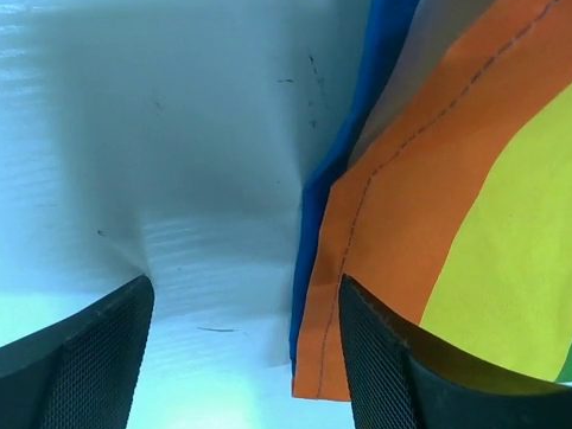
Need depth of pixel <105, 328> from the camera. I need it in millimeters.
103 millimeters, roughly.

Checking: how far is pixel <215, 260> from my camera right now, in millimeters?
148 millimeters or so.

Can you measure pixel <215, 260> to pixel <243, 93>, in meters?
Roughly 0.056 meters.

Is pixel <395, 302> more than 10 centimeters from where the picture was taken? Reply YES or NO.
YES

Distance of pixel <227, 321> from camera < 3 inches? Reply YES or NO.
NO

